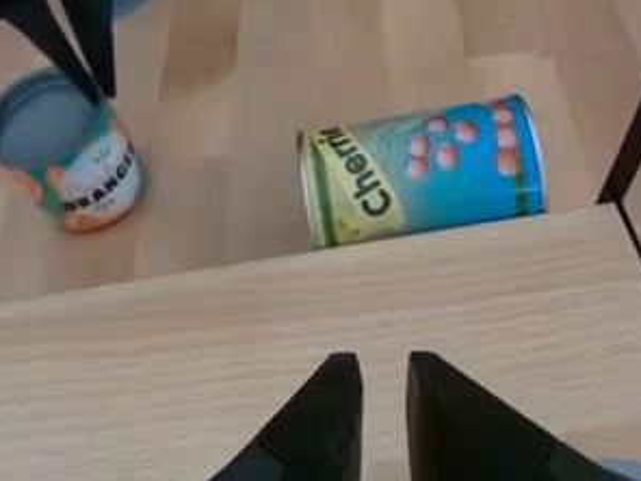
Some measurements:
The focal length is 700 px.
[request] what depth is pixel (70, 404) at
A) 0.147 m B) 0.869 m C) 0.480 m D) 0.266 m
[reply] D
[request] what depth is pixel (455, 406) at
A) 0.047 m B) 0.085 m
[reply] B
[request] what depth is pixel (382, 445) at
A) 0.240 m B) 0.117 m
[reply] A
[request] what depth is pixel (551, 274) at
A) 0.271 m B) 0.540 m C) 0.383 m
[reply] A
[request] what depth is pixel (345, 477) at
A) 0.044 m B) 0.068 m
[reply] B
[request] what depth is pixel (243, 53) at
A) 0.802 m B) 0.249 m C) 0.138 m D) 0.446 m
[reply] D
[request] Quick check: how far is pixel (551, 274) from pixel (455, 406)?
A) 0.100 m B) 0.403 m C) 0.050 m D) 0.200 m
[reply] D
[request] Less than 0.6 m from the camera: is that where pixel (492, 172) is?
A) Yes B) No
[reply] A
